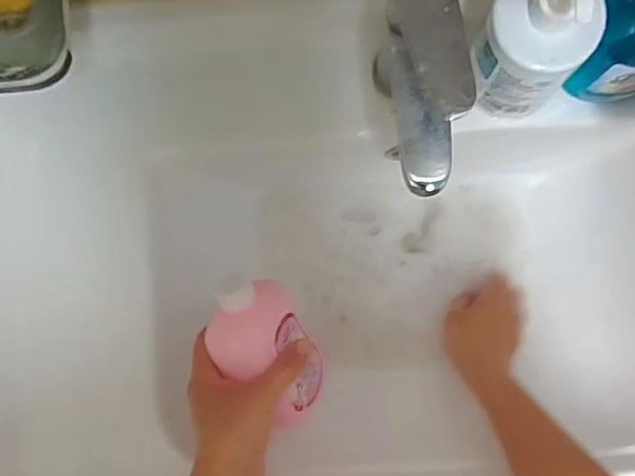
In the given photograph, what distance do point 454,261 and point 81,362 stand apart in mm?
408

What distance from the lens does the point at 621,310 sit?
1.768 feet

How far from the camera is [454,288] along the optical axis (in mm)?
606

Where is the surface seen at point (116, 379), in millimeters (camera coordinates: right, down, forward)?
(-214, 154, 598)

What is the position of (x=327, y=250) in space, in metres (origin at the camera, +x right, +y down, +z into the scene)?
(0.012, 0.016, 0.610)

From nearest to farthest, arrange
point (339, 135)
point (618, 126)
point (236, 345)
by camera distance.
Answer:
point (236, 345) < point (618, 126) < point (339, 135)

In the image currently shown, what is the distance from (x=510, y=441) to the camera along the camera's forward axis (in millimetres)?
413

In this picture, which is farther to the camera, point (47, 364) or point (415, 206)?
point (415, 206)

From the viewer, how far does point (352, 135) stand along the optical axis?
593 mm

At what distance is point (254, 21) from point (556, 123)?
30.8 centimetres

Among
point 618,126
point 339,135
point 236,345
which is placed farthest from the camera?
point 339,135

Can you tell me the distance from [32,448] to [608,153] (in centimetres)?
62.1

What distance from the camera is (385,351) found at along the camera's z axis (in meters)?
0.584

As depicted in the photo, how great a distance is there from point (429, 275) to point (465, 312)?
0.081 m

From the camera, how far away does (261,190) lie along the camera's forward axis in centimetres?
59.8

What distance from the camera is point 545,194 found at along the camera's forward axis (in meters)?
0.595

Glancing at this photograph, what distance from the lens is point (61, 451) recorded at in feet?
1.793

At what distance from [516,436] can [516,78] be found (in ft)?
0.891

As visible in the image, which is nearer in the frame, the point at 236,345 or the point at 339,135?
the point at 236,345

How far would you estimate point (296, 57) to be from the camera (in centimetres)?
55.7

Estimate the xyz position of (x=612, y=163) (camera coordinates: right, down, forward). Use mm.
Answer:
(287, -70, 546)

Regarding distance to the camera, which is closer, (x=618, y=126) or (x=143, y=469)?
(x=618, y=126)

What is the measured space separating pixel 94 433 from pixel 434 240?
416 mm
